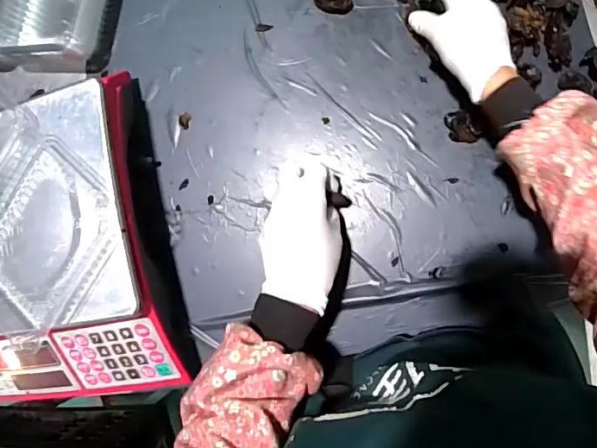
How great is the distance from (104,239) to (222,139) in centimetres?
16.7

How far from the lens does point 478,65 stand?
403mm

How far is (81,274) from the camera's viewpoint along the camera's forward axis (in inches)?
17.72

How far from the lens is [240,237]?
541 millimetres

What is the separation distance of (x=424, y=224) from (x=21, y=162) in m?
0.399

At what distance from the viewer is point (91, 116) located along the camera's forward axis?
454 mm

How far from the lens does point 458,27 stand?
1.373 ft

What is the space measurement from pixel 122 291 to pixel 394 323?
26.3 cm

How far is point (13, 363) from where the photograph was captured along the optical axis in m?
0.516

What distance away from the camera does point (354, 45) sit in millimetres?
527

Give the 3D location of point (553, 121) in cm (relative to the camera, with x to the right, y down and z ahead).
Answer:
(18.7, -7.3, 35.2)

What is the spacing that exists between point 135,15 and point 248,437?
0.466m

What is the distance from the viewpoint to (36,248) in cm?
45.8

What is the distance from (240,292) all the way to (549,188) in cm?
32.0

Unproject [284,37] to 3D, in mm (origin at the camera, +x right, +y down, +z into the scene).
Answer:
(-17, -197, 536)

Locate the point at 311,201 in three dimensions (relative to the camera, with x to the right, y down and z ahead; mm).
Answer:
(12, -19, 460)

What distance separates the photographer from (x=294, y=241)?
18.05 inches
